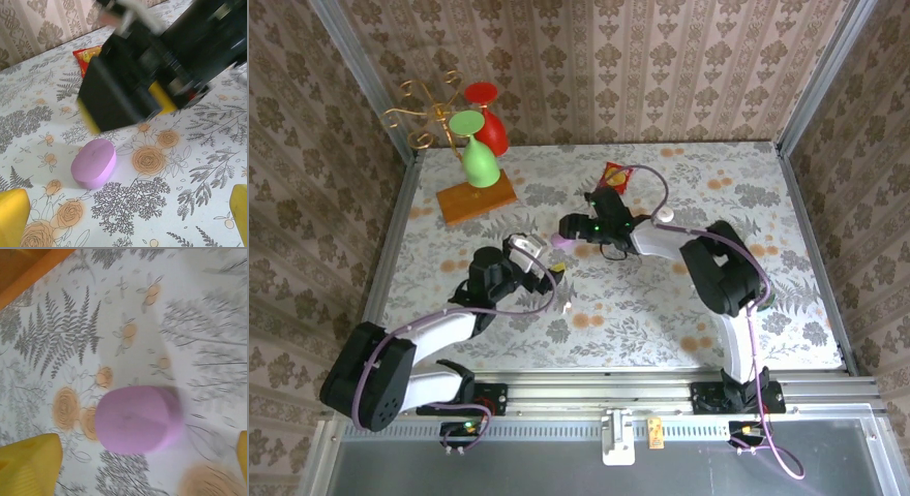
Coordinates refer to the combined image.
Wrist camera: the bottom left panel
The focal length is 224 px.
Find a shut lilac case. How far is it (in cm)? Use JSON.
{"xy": [139, 419], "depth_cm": 13.0}
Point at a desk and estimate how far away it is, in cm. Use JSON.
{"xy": [236, 336], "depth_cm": 13.2}
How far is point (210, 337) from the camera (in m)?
0.141
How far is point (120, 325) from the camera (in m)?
0.187
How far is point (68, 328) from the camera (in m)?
0.228
